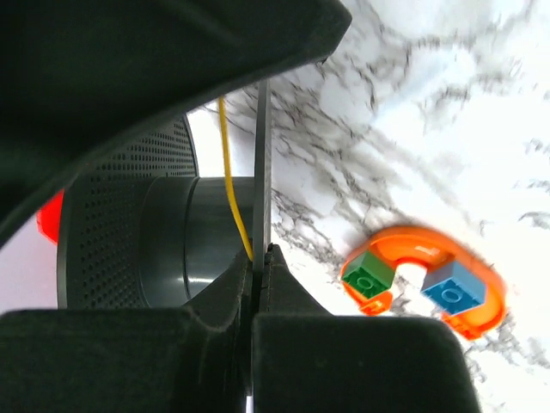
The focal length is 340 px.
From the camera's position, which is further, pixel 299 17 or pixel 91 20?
pixel 299 17

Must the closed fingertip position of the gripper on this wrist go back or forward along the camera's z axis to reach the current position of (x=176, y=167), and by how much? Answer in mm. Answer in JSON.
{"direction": "forward", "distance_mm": 68}

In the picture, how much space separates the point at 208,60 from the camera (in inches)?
3.08

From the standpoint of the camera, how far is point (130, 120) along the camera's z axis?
0.230ft

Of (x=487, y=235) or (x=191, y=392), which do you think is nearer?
(x=191, y=392)

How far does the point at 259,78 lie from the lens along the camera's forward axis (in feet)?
0.286

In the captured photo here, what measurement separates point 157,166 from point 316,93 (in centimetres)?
12.7

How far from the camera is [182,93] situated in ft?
0.251

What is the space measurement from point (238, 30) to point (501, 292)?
11.34 inches

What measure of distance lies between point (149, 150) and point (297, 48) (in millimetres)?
122

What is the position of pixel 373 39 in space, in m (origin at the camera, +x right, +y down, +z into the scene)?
(0.060, -0.106, 0.207)

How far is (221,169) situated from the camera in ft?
1.128

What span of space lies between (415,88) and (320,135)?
0.255 feet

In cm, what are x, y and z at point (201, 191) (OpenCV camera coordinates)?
(-4.1, -1.0, 18.0)

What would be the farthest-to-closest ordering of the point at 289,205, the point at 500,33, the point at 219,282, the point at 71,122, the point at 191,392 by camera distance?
the point at 289,205
the point at 500,33
the point at 219,282
the point at 71,122
the point at 191,392

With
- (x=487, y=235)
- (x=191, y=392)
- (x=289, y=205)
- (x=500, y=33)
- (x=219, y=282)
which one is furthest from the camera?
(x=289, y=205)

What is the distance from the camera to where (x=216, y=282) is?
0.329ft

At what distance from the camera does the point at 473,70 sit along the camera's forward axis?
0.193 m

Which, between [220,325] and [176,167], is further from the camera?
[176,167]

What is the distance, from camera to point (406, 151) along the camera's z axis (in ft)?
0.794

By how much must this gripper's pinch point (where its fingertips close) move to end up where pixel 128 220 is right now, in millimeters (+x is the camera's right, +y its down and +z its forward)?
(-65, -14, 13)

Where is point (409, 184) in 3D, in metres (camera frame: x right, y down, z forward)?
(0.101, -0.020, 0.256)

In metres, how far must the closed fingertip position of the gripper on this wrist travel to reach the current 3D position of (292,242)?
0.215

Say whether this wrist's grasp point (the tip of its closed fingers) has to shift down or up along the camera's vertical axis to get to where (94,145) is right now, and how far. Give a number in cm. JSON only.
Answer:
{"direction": "up", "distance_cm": 3.1}

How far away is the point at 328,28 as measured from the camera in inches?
3.57

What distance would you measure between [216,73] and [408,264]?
0.903 feet

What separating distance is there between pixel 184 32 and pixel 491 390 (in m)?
0.449
